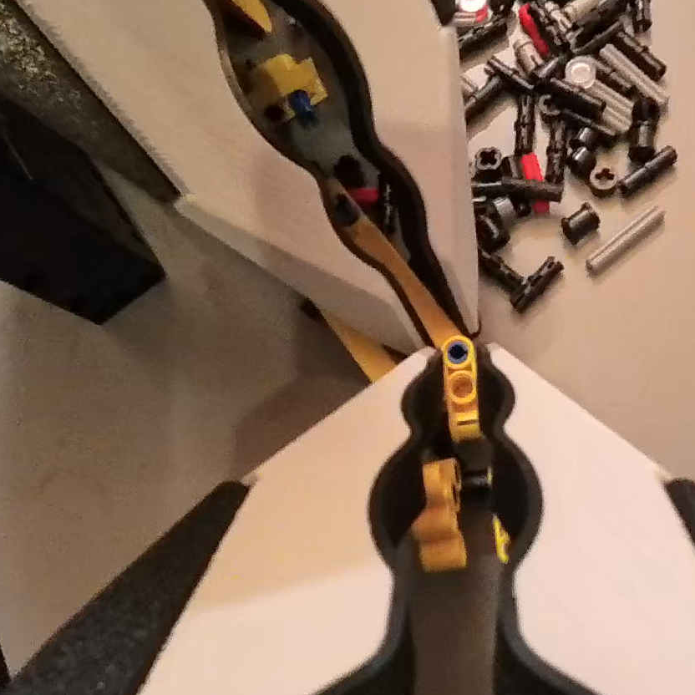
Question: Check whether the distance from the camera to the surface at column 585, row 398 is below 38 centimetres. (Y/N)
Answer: Y

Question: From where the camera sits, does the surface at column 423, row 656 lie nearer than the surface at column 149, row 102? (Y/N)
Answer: N

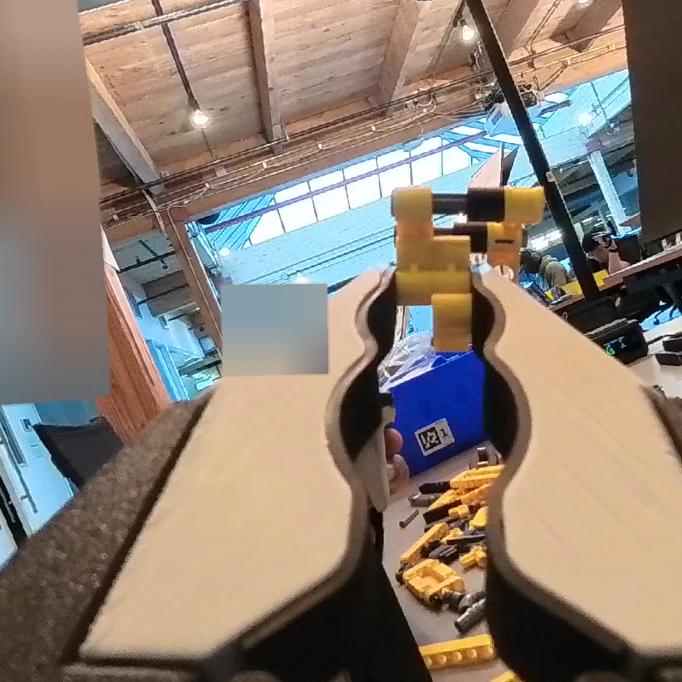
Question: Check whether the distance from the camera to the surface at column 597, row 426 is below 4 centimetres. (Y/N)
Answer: N

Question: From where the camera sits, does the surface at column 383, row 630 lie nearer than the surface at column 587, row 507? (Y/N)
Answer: N

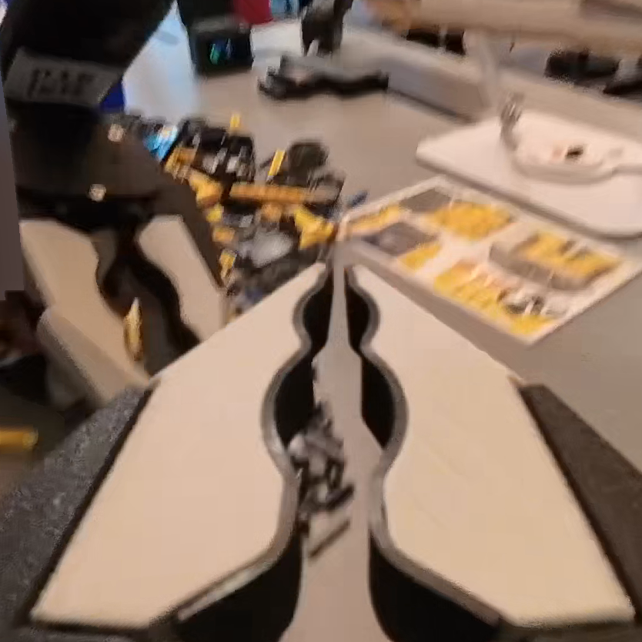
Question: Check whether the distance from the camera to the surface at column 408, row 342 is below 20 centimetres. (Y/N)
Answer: Y

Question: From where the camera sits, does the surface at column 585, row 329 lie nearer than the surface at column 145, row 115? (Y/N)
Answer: Y

